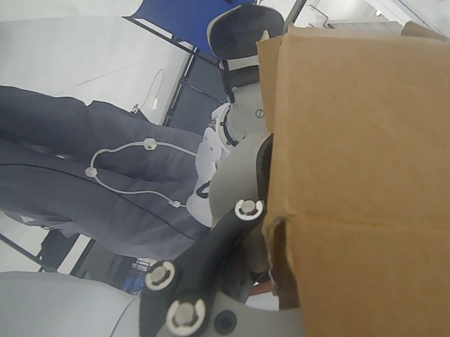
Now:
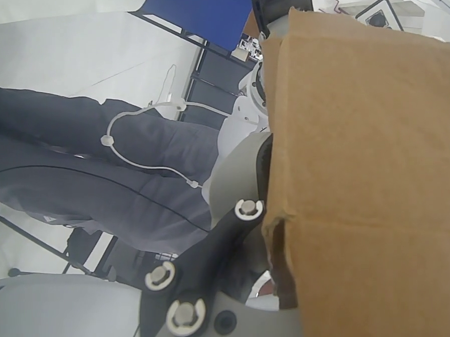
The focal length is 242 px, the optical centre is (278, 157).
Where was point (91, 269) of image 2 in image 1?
[65, 273]
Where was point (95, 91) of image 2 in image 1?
[80, 92]
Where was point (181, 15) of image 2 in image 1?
[174, 22]
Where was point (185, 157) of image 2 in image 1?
[169, 162]
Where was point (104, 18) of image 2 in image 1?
[94, 20]
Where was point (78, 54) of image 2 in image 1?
[65, 54]
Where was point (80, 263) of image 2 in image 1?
[54, 268]
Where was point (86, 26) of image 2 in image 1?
[76, 27]
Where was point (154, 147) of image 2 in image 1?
[139, 151]
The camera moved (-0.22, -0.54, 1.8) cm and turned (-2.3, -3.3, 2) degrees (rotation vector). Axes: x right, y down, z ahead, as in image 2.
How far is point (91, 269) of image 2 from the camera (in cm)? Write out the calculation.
Match in image 1: (65, 273)
Lens distortion: too large to triangulate
Depth ≈ 146.6 cm
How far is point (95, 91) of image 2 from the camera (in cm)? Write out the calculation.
Match in image 1: (80, 92)
Lens distortion: too large to triangulate
Depth ≈ 163.1 cm
